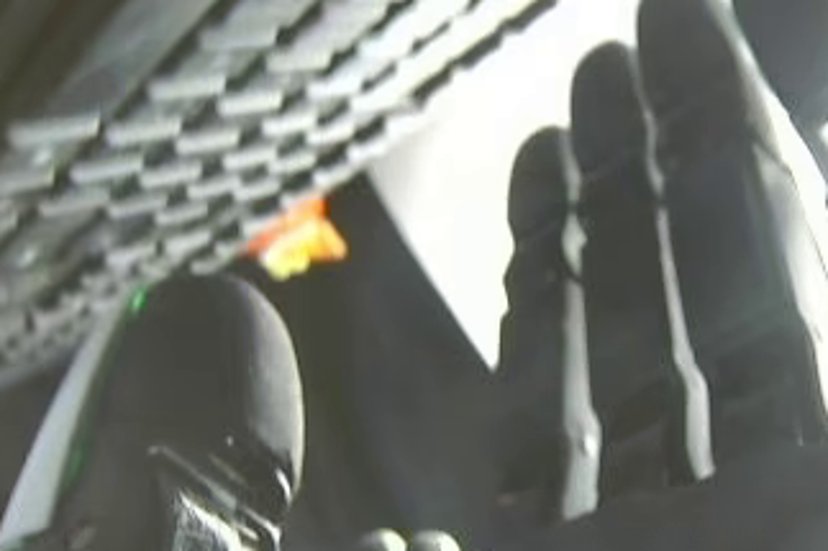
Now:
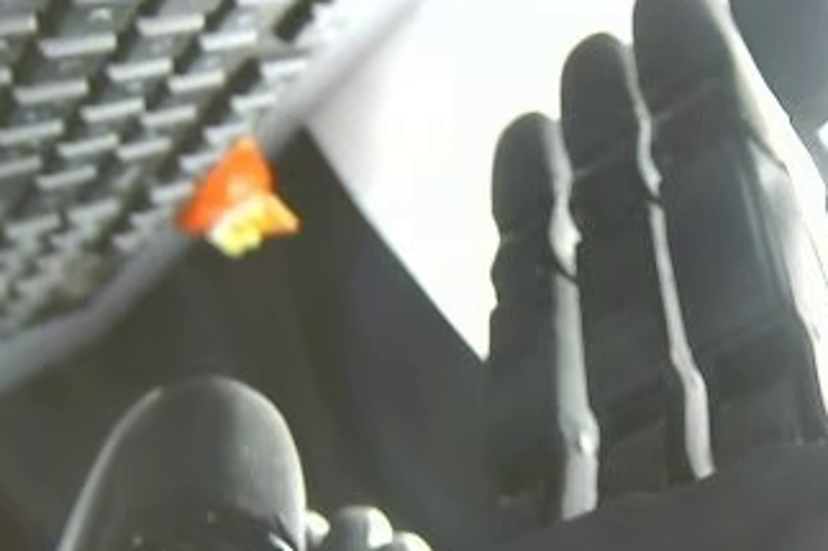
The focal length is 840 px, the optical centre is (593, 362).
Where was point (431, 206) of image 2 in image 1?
[472, 241]
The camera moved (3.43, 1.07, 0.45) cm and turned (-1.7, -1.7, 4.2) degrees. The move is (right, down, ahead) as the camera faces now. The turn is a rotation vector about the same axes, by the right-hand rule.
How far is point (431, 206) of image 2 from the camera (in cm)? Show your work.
In image 1: (472, 241)
Lens distortion: small
Without the rotation = (472, 241) rotated by (1.7, 1.7, -4.2) degrees = (487, 224)
Parallax in x = 487 − 431 = 56 px
Pixels from centre = 487 − 593 = -106 px
Depth = (focal length × move right − pixels from centre × move ahead) ÷ parallax = (840 × 3.43 − (-106) × 0.45) ÷ 56 = (2881.2 − (-47.7)) ÷ 56 = 2928.9 ÷ 56 = 52.3 cm
